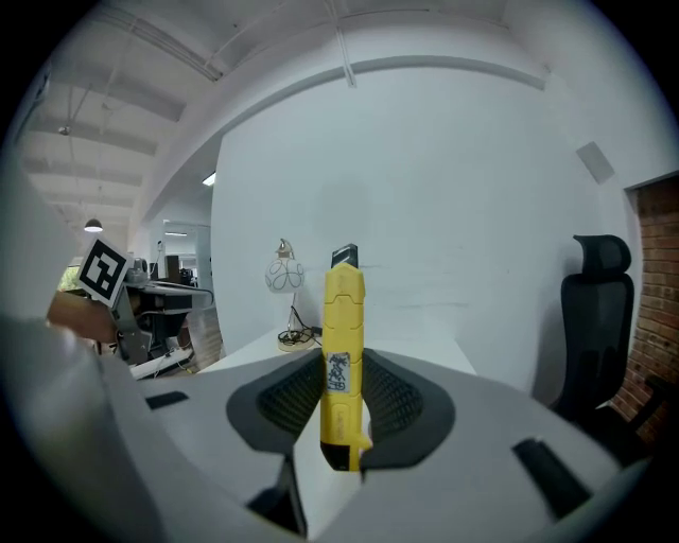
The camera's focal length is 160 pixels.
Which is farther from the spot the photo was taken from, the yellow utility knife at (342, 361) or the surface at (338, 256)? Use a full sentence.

Between the yellow utility knife at (342, 361) and the surface at (338, 256), the one lying at greater depth is the surface at (338, 256).

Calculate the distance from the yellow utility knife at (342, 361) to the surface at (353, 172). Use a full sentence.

In the real scene, the yellow utility knife at (342, 361) and the surface at (353, 172) are separated by 68.9 centimeters, point to point.

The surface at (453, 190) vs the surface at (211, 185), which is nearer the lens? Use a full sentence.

For the surface at (453, 190) versus the surface at (211, 185), closer to the camera is the surface at (453, 190).

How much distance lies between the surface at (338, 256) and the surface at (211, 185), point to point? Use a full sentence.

The segment joining the surface at (338, 256) and the surface at (211, 185) has a length of 493.9 centimeters.

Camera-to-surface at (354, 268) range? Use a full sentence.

The surface at (354, 268) lies at roughly 11.6 centimeters from the camera.

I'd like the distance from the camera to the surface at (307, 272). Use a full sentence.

From where the picture was taken, the surface at (307, 272) is about 68.8 centimeters away.

